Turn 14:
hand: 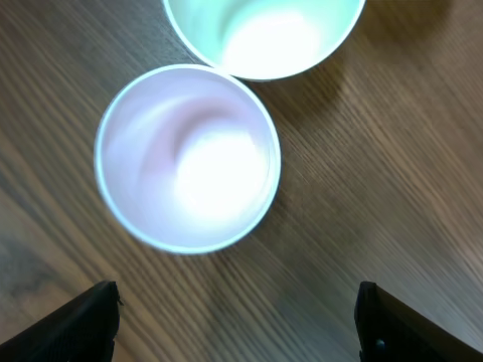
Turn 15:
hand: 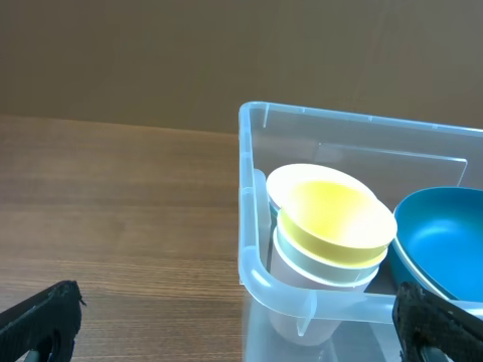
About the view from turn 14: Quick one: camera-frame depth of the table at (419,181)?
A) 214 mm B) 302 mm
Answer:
A)
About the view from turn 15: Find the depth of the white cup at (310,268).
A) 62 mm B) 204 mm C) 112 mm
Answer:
B)
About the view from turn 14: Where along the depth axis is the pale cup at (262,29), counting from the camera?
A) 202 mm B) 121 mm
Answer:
A)
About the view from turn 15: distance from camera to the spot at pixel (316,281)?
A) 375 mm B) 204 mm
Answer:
B)
